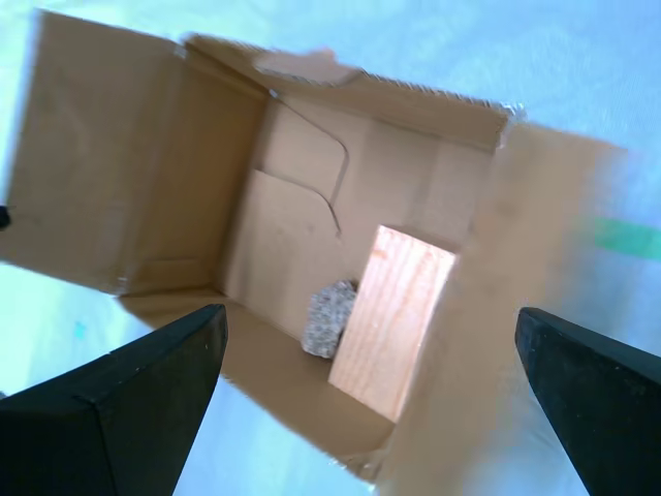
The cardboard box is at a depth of 0.31 meters.
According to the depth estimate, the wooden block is 0.26 meters from the camera.
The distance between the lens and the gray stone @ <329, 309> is 0.31 meters.
